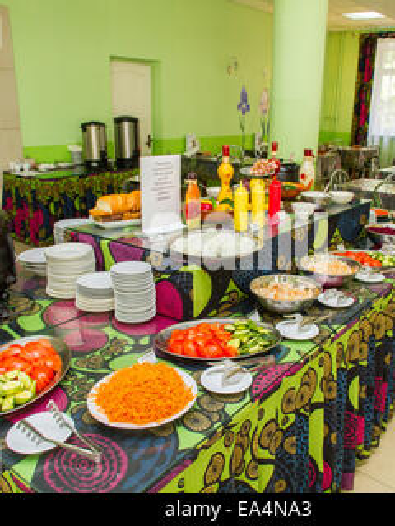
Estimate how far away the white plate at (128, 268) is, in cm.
156.1
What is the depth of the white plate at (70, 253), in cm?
176.7
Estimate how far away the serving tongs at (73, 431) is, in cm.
103.9
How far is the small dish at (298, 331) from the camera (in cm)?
155.6
